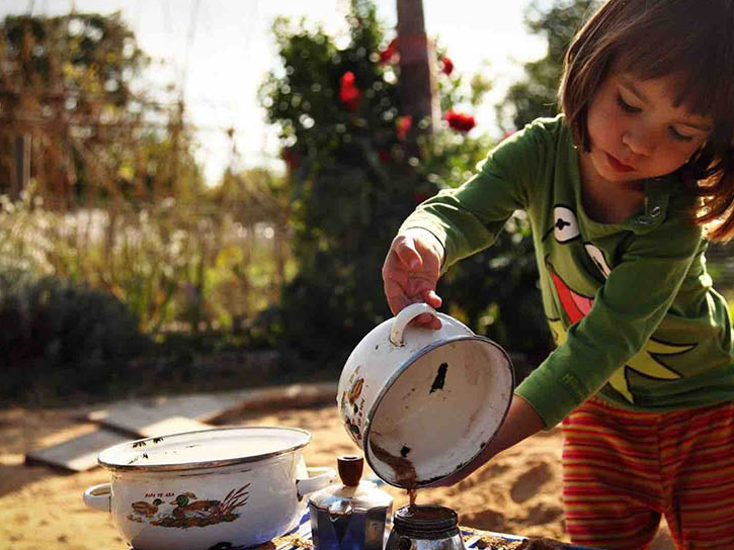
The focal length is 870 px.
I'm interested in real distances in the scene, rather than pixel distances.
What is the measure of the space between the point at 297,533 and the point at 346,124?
4.95 metres

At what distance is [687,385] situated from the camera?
1.88m

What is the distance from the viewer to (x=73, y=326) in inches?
237

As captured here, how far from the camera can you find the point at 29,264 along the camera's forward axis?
6.14 metres

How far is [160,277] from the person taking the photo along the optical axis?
272 inches

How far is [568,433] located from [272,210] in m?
5.64

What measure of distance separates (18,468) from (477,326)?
3.06 m

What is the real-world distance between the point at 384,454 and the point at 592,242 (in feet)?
2.29

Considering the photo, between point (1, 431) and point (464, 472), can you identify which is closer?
point (464, 472)

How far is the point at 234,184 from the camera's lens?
7451mm

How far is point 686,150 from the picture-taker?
5.15 feet

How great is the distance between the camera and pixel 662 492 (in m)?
1.89

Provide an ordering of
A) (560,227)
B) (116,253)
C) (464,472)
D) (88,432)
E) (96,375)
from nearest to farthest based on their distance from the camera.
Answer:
(464,472), (560,227), (88,432), (96,375), (116,253)

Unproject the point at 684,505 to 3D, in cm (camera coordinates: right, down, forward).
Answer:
(70, 51, 188)

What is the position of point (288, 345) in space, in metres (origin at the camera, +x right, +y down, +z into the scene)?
(-0.59, 0.52, 6.46)

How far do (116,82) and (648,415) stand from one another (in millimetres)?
6629

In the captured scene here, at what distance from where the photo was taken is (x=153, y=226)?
22.9 ft

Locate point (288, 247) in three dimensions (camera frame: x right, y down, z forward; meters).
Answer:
(-0.68, -0.24, 7.46)

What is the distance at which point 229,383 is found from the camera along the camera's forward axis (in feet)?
18.8

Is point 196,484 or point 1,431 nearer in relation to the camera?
point 196,484

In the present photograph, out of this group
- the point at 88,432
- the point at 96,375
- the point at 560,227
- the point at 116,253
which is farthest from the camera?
the point at 116,253

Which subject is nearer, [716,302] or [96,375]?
[716,302]

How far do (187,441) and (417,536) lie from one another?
0.65 meters
